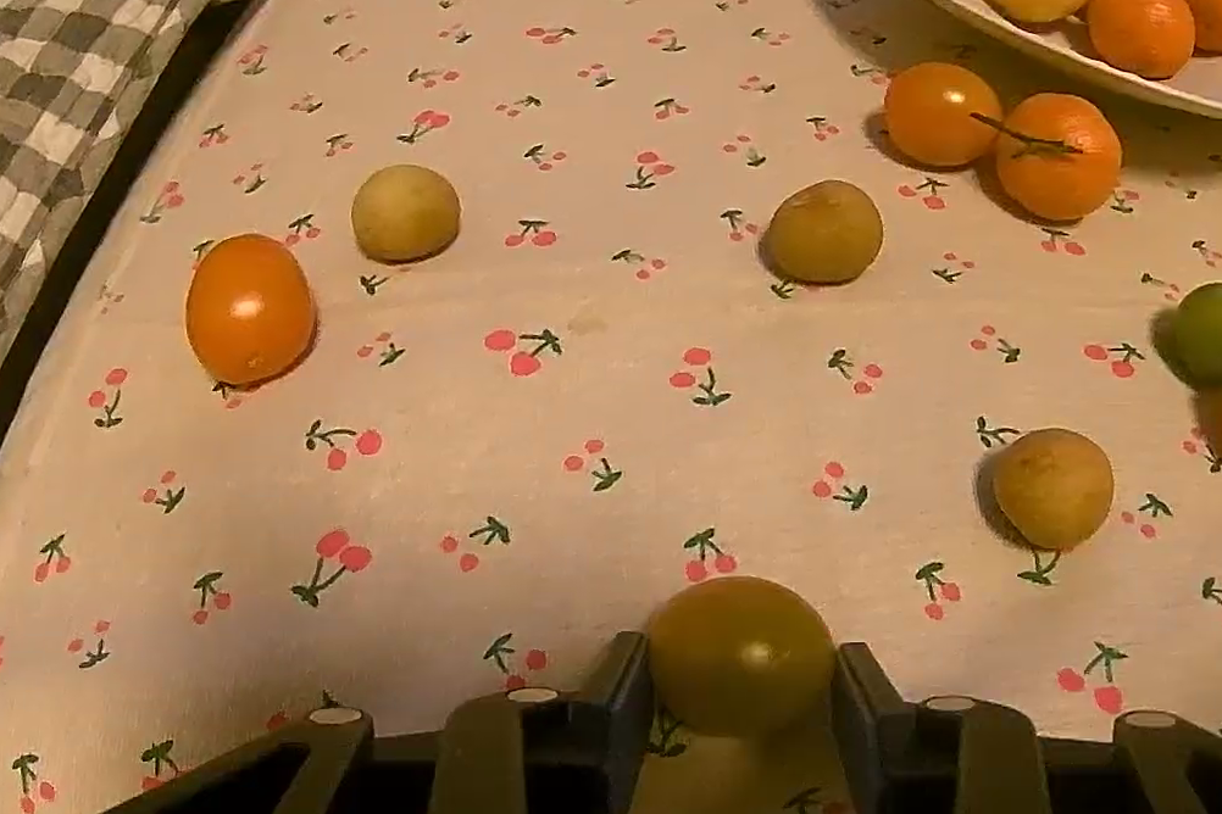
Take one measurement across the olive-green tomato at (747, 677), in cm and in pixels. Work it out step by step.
Physical size ≈ 2.6 cm
Edges: (724, 578), (761, 737)
Size in the image = sqrt((761 - 724)^2 + (737 - 578)^2) = 163 px
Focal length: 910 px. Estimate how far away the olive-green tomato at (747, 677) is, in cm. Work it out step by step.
Distance = focal length * physical size / size in the image = 910 * 2.6 / 163 = 14.5 cm
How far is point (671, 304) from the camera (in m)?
0.219
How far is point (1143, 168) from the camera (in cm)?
27.9
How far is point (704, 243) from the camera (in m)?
0.233
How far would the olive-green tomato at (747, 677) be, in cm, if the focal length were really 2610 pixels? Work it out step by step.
Distance = focal length * physical size / size in the image = 2610 * 2.6 / 163 = 41.6 cm
